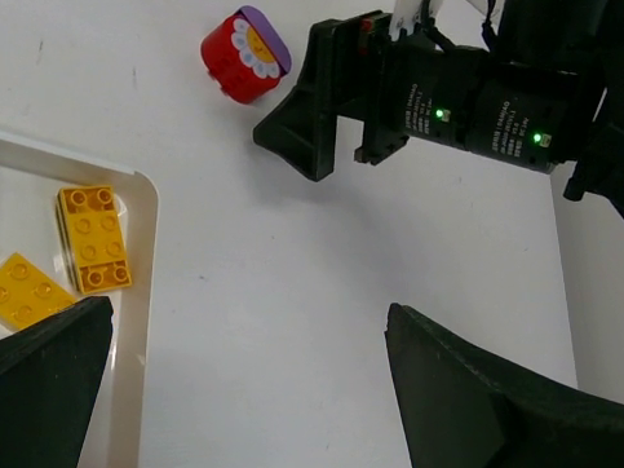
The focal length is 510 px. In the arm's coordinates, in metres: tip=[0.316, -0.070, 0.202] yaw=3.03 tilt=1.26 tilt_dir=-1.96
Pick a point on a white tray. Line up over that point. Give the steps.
White tray: at (144, 327)
Spot straight below the gripper: (44, 352)
Gap right in the picture ≈ 0.044 m
Gap up in the picture ≈ 0.015 m
Picture right, in the arm's axes = (cos(yaw), sin(yaw)) = (cos(3.03), sin(3.03)) = (-0.994, 0.111)
Picture up, in the arm's axes = (-sin(yaw), cos(yaw)) = (-0.111, -0.994)
Move = gap right · picture right + gap up · picture up = 0.044 · (-0.994, 0.111) + 0.015 · (-0.111, -0.994) = (-0.045, -0.010) m
Goal = tip + move = (0.316, -0.070) + (-0.045, -0.010) = (0.271, -0.080) m
Length of the move = √((-0.045)² + (-0.010)²) = 0.046 m
Already lined up (within 0.02 m)? 0.046 ≥ 0.02, so no
